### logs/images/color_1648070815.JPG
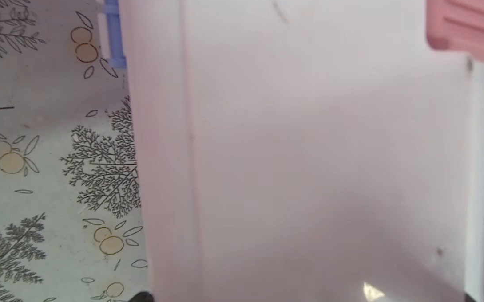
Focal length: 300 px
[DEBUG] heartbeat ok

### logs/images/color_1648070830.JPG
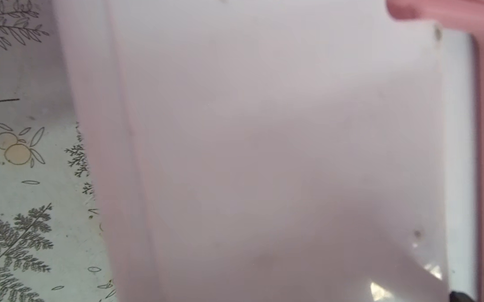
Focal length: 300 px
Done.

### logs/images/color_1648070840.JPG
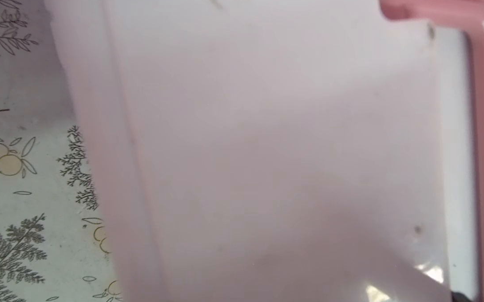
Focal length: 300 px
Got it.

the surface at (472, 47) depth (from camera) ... 7 cm
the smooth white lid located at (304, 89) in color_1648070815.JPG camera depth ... 6 cm
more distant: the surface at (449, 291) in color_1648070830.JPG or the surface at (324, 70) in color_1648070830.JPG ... The surface at (449, 291) in color_1648070830.JPG
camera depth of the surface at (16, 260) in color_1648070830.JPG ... 18 cm
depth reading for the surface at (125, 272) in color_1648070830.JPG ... 7 cm
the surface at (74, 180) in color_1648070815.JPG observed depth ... 18 cm
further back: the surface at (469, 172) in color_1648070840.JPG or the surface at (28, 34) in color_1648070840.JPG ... The surface at (28, 34) in color_1648070840.JPG
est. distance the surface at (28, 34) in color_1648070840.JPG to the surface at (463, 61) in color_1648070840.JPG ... 19 cm
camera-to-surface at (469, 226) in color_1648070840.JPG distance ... 8 cm
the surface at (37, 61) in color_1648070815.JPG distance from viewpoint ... 17 cm
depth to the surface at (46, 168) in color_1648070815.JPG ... 18 cm
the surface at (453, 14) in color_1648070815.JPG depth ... 6 cm
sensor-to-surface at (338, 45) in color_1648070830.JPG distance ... 6 cm
